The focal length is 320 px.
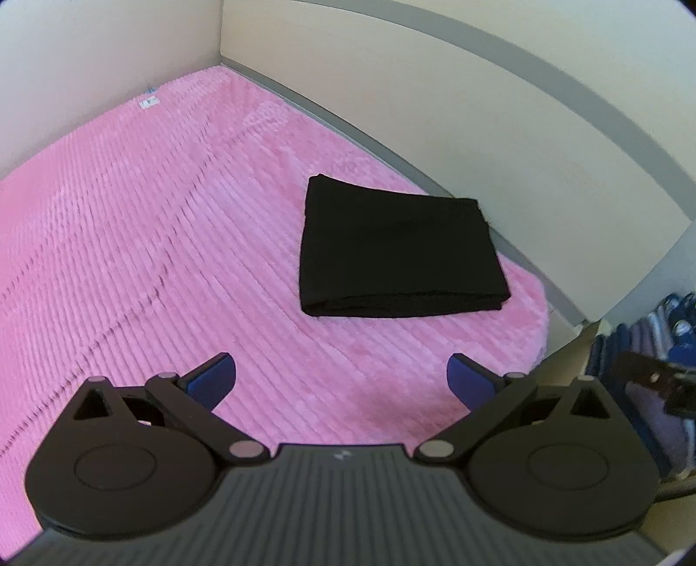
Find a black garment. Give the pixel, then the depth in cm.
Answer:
(400, 252), 56.0 cm

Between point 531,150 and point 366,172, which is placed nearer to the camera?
point 531,150

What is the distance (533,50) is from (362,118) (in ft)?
1.467

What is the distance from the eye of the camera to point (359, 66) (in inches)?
24.24

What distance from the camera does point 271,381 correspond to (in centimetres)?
44.1

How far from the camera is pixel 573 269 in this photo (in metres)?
0.500

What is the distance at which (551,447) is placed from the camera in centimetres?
5.5

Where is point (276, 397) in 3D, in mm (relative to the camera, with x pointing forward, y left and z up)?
(428, 96, -152)

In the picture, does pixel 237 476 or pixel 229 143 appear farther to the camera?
pixel 229 143

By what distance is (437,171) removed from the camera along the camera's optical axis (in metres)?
0.634

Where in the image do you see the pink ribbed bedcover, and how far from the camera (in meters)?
(152, 261), 0.519 meters

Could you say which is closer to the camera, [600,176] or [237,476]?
[237,476]

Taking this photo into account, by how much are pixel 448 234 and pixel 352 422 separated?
15.11 inches

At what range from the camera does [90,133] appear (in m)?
0.765

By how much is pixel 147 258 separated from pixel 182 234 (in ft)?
0.272

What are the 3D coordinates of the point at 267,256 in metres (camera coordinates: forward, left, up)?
(0.544, 0.133, 0.057)

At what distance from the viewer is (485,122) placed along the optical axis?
0.493m

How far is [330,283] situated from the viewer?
0.521m

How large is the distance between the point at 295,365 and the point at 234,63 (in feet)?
3.721
